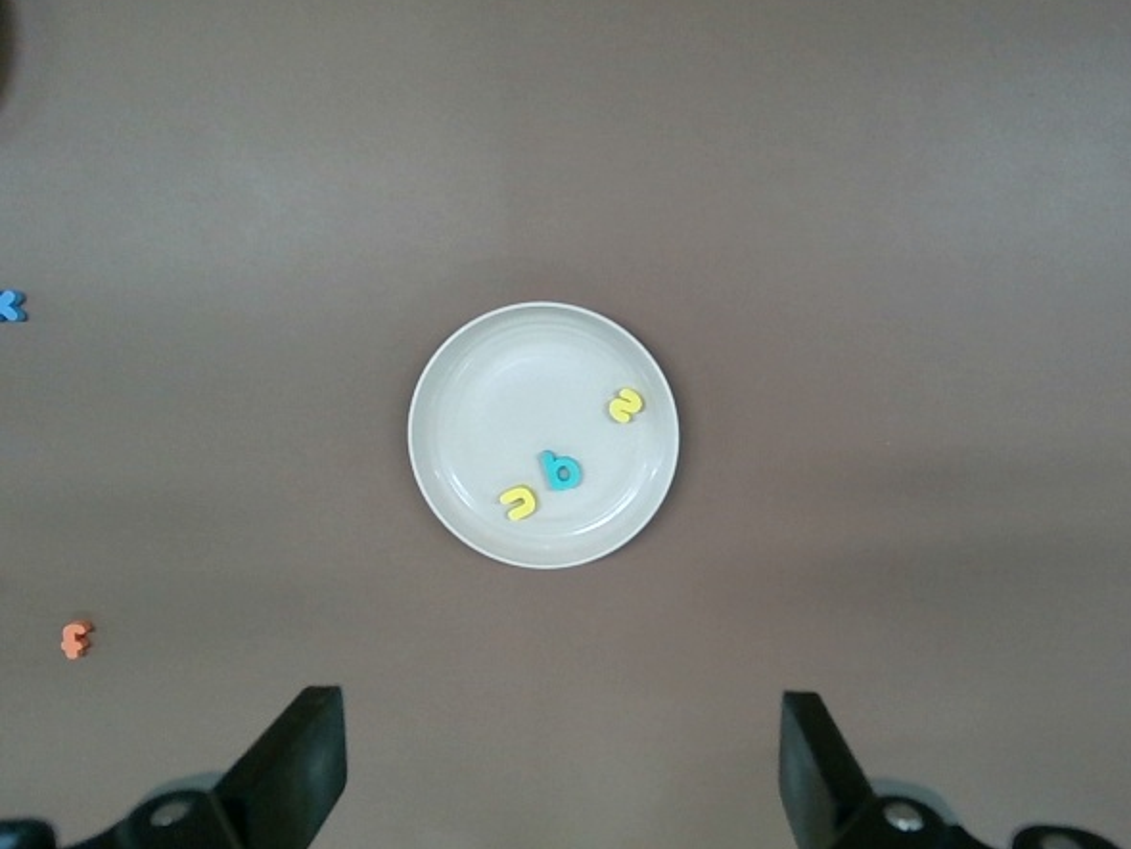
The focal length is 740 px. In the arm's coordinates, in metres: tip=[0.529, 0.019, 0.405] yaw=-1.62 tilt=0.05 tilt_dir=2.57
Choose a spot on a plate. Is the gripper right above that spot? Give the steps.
Plate: at (543, 411)
Where the gripper would land: (610, 434)
Gap right in the image ≈ -0.051 m
Gap up in the image ≈ 0.019 m
Image right, in the arm's axes = (cos(yaw), sin(yaw)) = (cos(-1.62), sin(-1.62)) = (-0.049, -0.999)
Image up, in the arm's axes = (-sin(yaw), cos(yaw)) = (0.999, -0.049)
Move = gap right * image right + gap up * image up = -0.051 * (-0.049, -0.999) + 0.019 * (0.999, -0.049) = (0.021, 0.050) m
Target = tip + move = (0.529, 0.019) + (0.021, 0.050) = (0.550, 0.069) m
Length of the move = sqrt(0.021^2 + 0.050^2) = 0.054 m
Lined up (within 0.02 m)? 0.054 >= 0.02, so no
